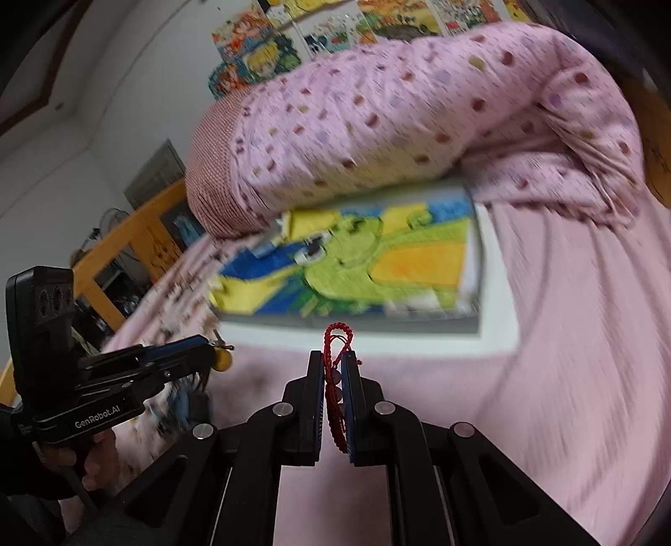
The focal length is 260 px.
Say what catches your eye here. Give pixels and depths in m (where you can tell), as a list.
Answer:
- yellow bead [222, 360]: 0.191 m
- red cord bracelet [336, 340]

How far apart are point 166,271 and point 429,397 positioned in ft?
2.295

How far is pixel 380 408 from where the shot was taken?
77 millimetres

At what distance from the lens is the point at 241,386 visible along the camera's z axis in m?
0.247

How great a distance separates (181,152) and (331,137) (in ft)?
4.658

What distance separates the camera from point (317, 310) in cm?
29.5

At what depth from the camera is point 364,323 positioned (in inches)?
8.75

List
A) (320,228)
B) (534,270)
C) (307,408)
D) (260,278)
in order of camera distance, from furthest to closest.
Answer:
1. (320,228)
2. (260,278)
3. (534,270)
4. (307,408)

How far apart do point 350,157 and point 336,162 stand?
0.023 meters

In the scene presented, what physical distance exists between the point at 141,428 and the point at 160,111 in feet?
5.523

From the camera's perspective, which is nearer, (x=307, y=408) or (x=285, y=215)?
(x=307, y=408)

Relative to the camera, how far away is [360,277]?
0.996ft

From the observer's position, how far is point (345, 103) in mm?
291

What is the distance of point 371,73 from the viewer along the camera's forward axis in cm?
27.0

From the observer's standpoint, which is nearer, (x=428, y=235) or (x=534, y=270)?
(x=534, y=270)

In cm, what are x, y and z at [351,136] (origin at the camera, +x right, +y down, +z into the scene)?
(2.7, -20.8, 29.7)

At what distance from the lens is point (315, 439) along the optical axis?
0.068 metres

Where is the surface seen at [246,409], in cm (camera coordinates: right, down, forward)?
(-8.2, 11.3, 22.2)
